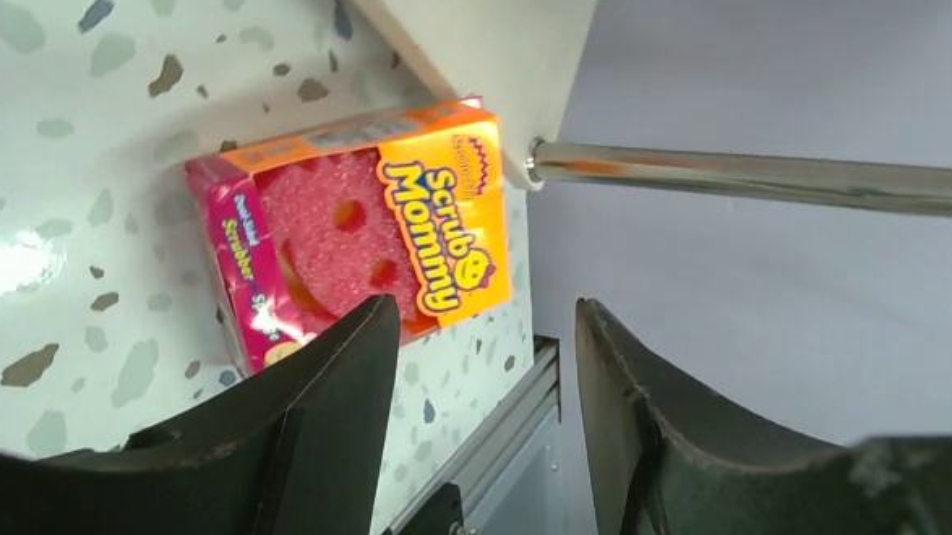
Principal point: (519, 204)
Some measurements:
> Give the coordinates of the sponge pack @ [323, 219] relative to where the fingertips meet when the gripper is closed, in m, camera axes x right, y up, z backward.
(-0.075, 0.018, -0.120)
